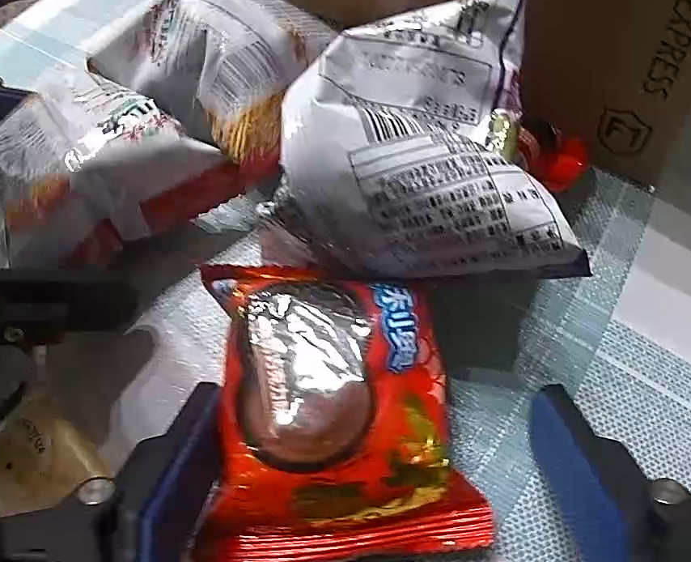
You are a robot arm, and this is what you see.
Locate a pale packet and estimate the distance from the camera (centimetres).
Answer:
(33, 451), 10 cm
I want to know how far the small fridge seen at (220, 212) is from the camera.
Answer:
I can't answer that: there isn't a small fridge in the photo.
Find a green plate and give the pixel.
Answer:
The camera can't see the green plate from here.
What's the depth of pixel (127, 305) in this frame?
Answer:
Its depth is about 13 cm.
